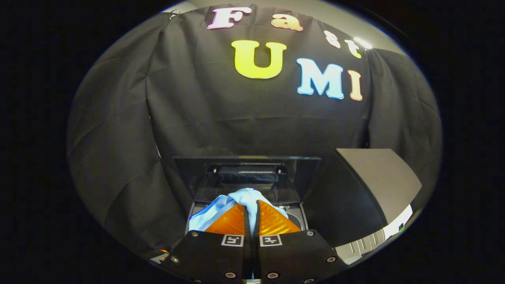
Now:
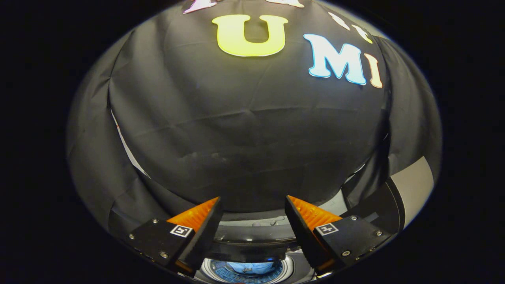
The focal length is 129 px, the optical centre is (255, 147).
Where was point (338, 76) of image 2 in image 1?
[320, 93]
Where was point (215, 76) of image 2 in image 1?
[233, 91]
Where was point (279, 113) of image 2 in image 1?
[274, 120]
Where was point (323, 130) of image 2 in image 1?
[306, 134]
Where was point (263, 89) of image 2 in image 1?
[264, 103]
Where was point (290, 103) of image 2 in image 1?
[281, 113]
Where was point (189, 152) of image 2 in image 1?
[206, 144]
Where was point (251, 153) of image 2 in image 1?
[252, 148]
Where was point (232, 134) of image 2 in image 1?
[240, 133]
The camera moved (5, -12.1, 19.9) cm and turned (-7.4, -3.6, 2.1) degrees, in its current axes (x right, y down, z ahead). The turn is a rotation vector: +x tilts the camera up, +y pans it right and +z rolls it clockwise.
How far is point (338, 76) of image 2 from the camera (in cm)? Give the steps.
Same point in image 1: (320, 93)
Lens distortion: too large to triangulate
Estimated depth ~ 41.0 cm
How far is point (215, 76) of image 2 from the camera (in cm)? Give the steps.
Same point in image 1: (233, 91)
Lens distortion: too large to triangulate
Estimated depth ~ 37.5 cm
